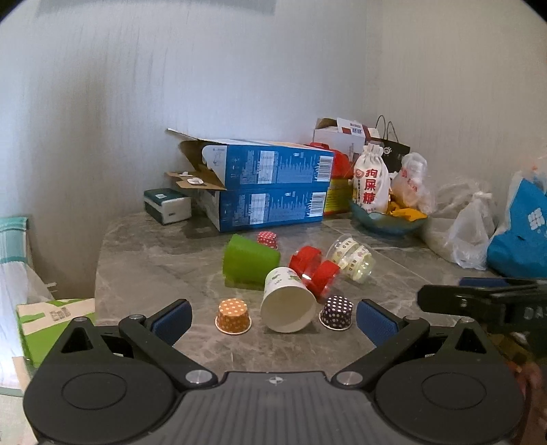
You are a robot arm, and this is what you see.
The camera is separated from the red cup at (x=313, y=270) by 14.5 inches.
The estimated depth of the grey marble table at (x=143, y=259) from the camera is 17.1 inches.
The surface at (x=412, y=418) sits 1.5 inches from the camera.
